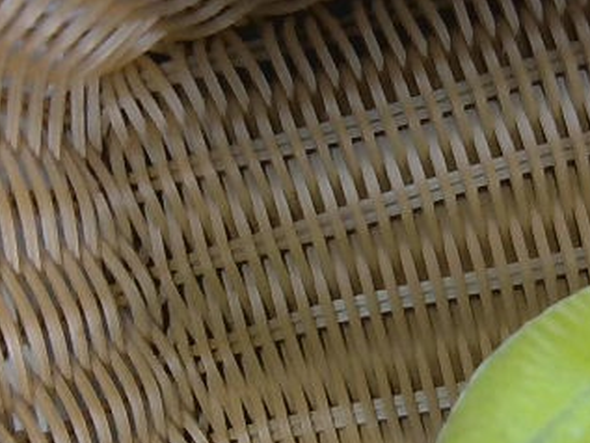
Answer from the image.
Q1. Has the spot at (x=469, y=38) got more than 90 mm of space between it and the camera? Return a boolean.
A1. true

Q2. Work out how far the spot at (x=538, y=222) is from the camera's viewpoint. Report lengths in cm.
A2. approx. 20 cm

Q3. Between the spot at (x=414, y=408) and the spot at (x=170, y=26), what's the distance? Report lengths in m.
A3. approx. 0.11 m

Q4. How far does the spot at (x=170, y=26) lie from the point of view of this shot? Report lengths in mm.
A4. approx. 204 mm

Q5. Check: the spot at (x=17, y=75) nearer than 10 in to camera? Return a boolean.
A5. true

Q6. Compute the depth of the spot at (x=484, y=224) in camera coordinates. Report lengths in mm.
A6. approx. 206 mm

